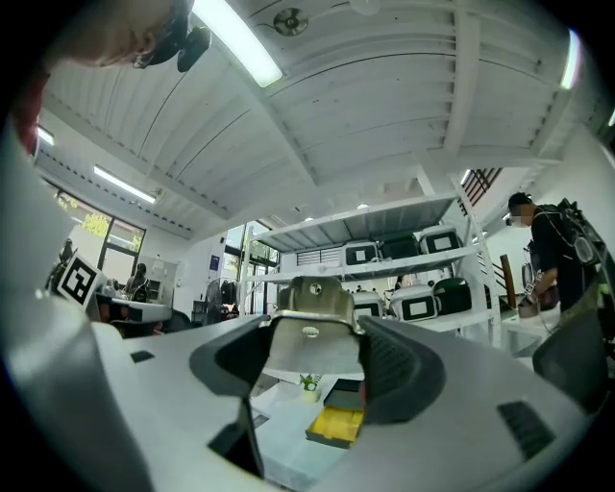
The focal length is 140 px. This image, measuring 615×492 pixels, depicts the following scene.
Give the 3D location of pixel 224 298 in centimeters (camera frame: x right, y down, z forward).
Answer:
(-270.9, 166.0, 384.8)

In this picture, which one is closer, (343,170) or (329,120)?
(329,120)

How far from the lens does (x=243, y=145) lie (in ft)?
4.71

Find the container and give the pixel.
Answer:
(338, 426)

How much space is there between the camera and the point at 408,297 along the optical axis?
2.827 feet

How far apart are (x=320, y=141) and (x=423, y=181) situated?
133.2 cm

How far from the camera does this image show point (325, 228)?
1306 mm

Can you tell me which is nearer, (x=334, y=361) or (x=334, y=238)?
(x=334, y=361)

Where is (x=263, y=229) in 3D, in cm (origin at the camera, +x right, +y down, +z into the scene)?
(-216.1, -65.5, 610.6)

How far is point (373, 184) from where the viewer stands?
177.9 centimetres

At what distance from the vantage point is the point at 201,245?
12.007 ft

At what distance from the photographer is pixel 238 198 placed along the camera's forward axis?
2.34 metres

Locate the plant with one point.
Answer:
(309, 385)

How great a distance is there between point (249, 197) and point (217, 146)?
1.04m

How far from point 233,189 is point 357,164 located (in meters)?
1.96

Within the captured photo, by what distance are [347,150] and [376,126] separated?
1.474 feet

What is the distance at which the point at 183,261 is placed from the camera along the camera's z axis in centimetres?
304.0

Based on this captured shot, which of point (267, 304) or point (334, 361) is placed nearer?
point (334, 361)

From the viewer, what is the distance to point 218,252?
4194mm
